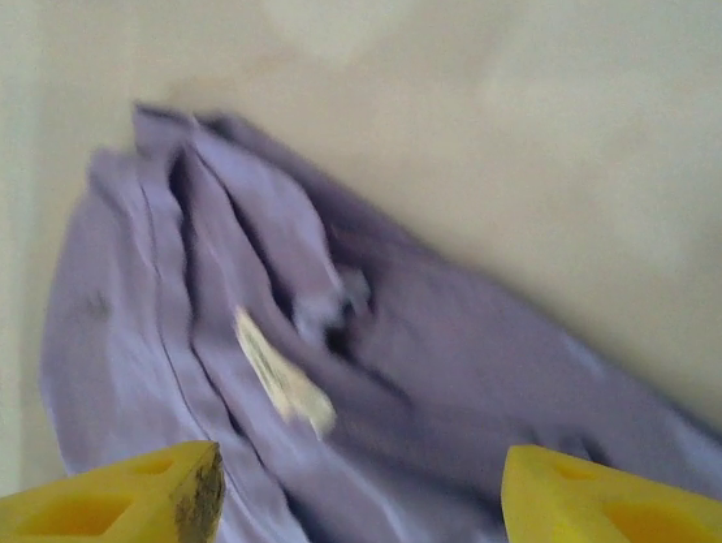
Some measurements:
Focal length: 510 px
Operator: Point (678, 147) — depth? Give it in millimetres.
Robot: 128 mm
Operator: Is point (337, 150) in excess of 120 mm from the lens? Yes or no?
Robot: yes
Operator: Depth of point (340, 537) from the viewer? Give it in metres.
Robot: 0.170 m
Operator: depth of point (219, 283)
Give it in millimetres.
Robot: 204 mm
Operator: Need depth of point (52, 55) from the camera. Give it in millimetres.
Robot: 286 mm
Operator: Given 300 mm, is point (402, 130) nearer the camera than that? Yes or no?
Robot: yes
